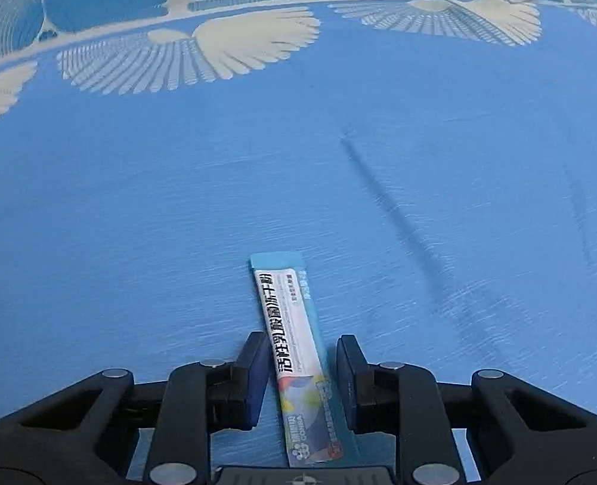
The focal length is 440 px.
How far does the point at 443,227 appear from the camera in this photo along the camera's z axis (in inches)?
8.18

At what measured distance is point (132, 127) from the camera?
0.28 m

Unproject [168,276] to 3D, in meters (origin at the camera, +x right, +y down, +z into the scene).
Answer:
(-0.057, 0.015, 0.191)

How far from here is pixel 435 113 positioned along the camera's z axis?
28.2 centimetres

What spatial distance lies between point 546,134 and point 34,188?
1.100 ft

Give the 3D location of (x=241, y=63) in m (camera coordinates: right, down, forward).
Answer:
(-0.047, -0.147, 0.345)

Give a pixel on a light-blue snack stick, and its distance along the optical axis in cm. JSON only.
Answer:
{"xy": [294, 348], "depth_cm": 14.4}

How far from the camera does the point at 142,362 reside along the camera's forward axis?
0.16m

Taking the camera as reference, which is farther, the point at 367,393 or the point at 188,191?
the point at 188,191

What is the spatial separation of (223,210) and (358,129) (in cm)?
10.5

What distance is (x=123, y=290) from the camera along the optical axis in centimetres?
18.6

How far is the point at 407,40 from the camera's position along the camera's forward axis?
0.38m

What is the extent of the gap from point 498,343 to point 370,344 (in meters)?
0.05

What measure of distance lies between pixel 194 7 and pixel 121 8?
7.8 centimetres

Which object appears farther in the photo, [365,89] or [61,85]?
[61,85]

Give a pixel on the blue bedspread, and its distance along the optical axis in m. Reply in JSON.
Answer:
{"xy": [489, 199], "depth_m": 0.221}

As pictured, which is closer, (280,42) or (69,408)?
(69,408)

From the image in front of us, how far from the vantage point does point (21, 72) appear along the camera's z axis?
0.36 m

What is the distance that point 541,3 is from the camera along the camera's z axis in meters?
0.48
